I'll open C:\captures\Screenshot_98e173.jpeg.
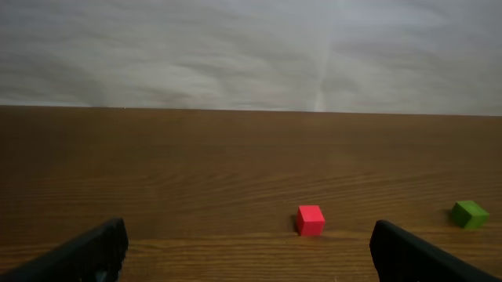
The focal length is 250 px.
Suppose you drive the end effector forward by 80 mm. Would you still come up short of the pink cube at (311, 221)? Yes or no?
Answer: Yes
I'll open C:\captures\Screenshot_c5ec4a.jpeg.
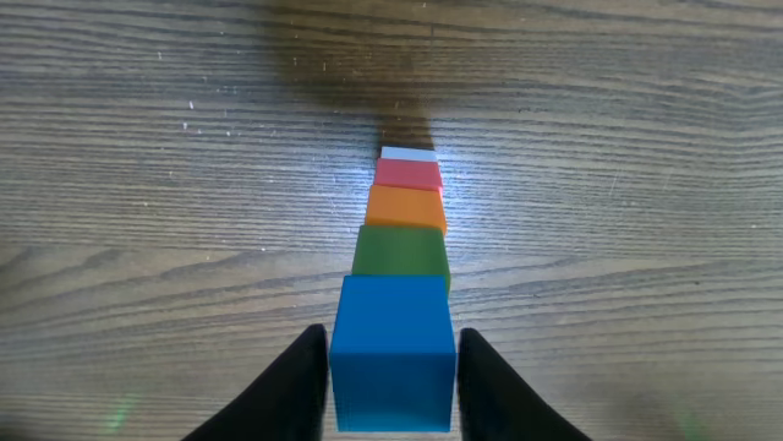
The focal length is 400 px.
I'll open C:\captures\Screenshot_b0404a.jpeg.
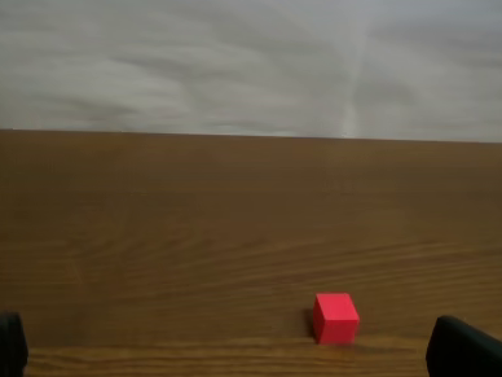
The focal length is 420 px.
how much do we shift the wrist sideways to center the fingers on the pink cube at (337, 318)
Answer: 79 mm right
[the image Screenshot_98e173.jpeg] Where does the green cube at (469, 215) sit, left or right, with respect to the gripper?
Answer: Right
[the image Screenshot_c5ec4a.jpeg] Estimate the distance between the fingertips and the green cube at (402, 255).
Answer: 28 mm
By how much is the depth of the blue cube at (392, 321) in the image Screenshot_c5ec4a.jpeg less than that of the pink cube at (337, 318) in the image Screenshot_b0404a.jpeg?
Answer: 220 mm
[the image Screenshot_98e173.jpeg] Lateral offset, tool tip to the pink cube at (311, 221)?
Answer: 73 mm right
